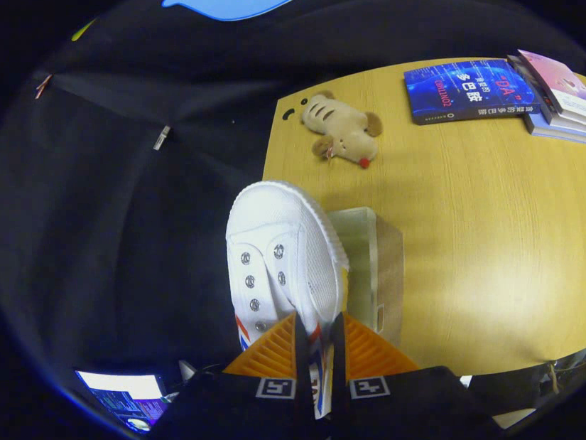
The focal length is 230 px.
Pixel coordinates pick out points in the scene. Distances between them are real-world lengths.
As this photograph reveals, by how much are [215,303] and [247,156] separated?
733 millimetres

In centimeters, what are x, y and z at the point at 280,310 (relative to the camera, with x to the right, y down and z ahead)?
(-1.0, 6.9, 14.5)

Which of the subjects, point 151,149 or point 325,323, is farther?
point 151,149

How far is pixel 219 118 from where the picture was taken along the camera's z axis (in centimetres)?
86.9

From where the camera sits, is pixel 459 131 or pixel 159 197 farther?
pixel 159 197

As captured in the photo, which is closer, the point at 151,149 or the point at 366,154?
the point at 366,154

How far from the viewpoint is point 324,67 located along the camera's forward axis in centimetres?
58.7

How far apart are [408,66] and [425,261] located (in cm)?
56.6

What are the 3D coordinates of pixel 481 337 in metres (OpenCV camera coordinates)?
(0.297, 0.221, 0.237)

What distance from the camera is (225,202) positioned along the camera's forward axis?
0.961 m

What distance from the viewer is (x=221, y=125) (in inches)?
35.30

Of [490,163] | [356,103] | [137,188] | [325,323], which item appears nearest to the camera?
[325,323]

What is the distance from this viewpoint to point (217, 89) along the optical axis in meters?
0.710

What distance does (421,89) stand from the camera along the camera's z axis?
357 mm

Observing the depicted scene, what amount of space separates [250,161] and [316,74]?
0.531 m

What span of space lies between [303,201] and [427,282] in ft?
1.008

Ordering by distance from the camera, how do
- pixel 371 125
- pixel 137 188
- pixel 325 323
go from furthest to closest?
pixel 137 188 > pixel 371 125 > pixel 325 323

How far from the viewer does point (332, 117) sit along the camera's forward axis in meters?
0.450

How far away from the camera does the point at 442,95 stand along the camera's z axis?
1.055 ft

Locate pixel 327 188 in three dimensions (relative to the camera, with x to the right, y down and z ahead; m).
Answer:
(0.073, -0.080, 0.497)

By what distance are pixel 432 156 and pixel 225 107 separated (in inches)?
31.60

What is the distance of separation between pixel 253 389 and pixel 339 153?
0.463m

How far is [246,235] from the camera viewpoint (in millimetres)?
168
